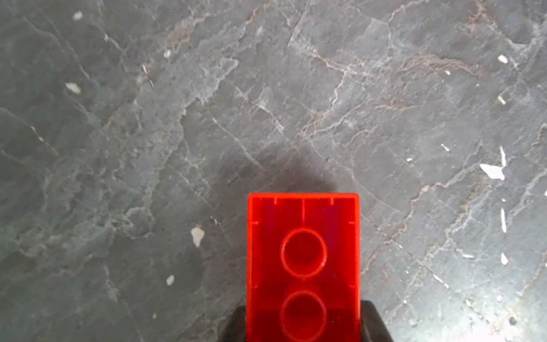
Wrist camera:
Of the pair the red brick located at (302, 243) and the surface at (120, 269), the one farther out is the surface at (120, 269).
The camera's distance to the surface at (511, 175) comes out to 10.2 cm.
The z-distance from the camera to the surface at (336, 119) is 10.9 cm.
The estimated distance from the red brick located at (302, 243) to the surface at (119, 8) is 10.7 cm.
